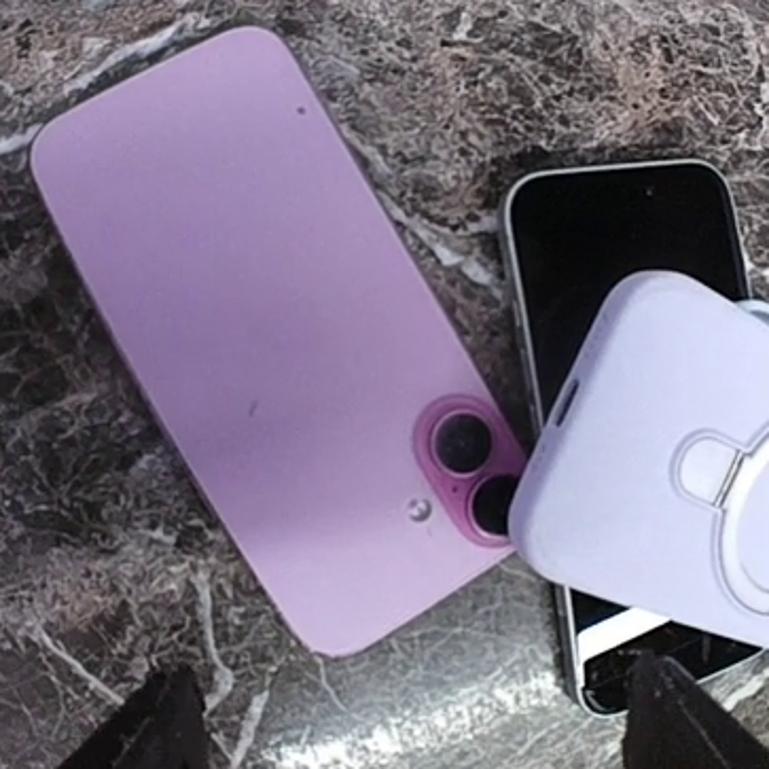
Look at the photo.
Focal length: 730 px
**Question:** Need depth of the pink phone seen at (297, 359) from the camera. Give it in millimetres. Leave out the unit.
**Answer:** 163

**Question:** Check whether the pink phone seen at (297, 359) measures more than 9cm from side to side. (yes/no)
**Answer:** No

